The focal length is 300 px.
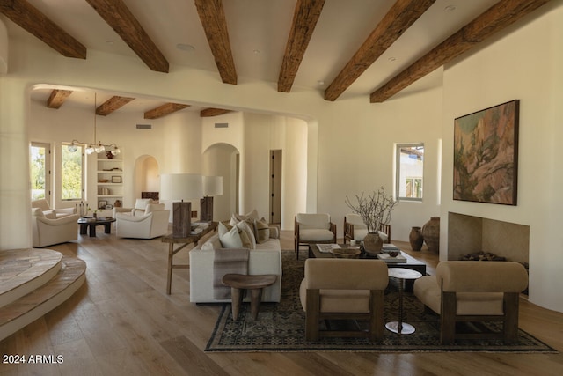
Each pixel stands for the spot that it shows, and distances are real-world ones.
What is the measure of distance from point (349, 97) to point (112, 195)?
8370mm

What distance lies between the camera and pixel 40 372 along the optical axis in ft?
7.15

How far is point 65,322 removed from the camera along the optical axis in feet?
9.61

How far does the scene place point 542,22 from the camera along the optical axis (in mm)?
3410

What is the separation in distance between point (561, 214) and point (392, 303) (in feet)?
6.81

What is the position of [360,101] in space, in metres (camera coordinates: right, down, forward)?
(1.90, -2.08, 7.14)

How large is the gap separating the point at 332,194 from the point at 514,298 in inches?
184

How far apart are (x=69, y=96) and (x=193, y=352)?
8.17m

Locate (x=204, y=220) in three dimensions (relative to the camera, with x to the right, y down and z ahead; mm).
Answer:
(-1287, 544, 4938)

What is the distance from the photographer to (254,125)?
927 centimetres

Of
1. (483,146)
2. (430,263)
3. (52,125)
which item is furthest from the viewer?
(52,125)

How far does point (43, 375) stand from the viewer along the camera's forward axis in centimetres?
214

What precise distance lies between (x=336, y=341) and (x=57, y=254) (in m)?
4.35

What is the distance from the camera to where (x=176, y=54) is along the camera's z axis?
4957 mm

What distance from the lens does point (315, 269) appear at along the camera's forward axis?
97.8 inches

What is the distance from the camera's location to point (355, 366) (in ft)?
7.37

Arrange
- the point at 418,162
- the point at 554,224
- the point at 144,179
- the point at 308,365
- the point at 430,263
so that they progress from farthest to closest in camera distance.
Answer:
the point at 144,179 > the point at 418,162 > the point at 430,263 > the point at 554,224 > the point at 308,365

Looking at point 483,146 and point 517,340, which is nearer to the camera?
point 517,340

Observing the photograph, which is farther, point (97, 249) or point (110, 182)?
point (110, 182)

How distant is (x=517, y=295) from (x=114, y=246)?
22.2 ft

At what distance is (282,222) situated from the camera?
28.9 feet

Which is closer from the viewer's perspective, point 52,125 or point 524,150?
point 524,150

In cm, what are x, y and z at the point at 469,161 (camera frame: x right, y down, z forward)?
(288, -40, 453)
